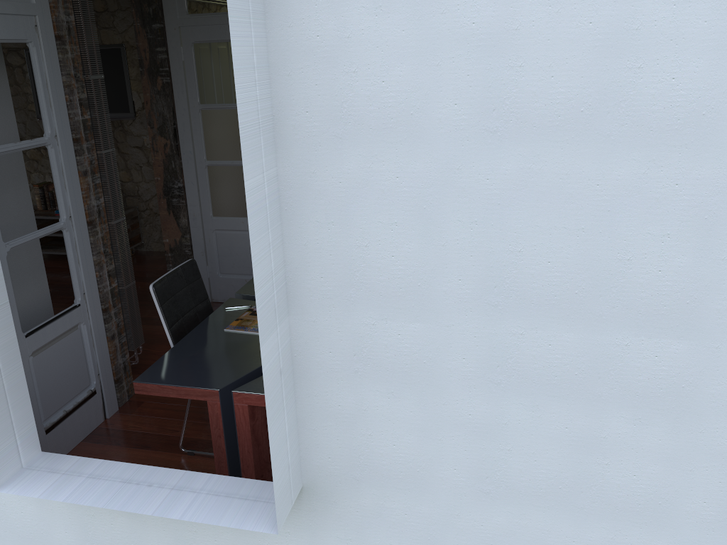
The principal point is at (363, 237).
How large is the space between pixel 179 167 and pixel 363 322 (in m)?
3.64

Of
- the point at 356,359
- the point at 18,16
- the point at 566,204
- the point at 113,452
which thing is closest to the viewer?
the point at 566,204

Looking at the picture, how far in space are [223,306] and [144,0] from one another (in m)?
2.61

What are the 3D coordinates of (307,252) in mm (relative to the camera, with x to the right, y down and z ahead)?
(-153, 40, 1702)

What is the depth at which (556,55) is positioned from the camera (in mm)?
1413

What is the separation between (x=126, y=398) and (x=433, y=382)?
8.72 feet

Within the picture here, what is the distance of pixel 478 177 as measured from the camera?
1.53 meters

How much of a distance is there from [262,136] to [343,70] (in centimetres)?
26

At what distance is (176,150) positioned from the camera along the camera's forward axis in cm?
493

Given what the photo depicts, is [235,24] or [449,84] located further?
[449,84]

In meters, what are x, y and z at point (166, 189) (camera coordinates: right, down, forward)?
(-1.58, -0.38, 5.05)

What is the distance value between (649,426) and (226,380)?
1.66 metres

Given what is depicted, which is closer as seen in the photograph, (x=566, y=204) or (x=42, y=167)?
(x=566, y=204)

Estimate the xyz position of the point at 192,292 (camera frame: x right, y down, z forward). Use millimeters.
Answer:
(-908, 293, 3329)

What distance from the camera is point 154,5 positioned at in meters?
4.63

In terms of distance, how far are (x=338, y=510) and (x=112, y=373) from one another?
2.19 meters

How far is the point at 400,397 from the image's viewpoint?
1762 millimetres

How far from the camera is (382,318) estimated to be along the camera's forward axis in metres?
1.71

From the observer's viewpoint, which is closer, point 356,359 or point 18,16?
point 356,359

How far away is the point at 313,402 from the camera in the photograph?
1.84m

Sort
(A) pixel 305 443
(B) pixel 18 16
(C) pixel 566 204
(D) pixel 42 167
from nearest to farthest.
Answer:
(C) pixel 566 204 → (A) pixel 305 443 → (B) pixel 18 16 → (D) pixel 42 167

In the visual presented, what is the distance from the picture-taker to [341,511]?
1928 mm

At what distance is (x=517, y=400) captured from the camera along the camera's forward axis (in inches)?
66.2
